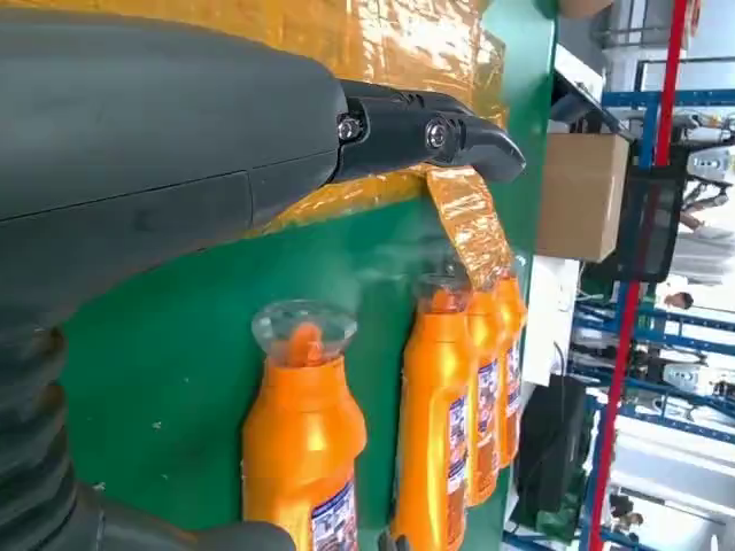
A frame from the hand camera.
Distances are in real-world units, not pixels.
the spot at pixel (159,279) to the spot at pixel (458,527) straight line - 45 cm
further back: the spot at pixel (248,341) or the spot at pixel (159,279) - The spot at pixel (248,341)
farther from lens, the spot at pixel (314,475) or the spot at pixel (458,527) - The spot at pixel (458,527)
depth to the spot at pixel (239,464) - 35 cm
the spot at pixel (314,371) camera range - 32 cm
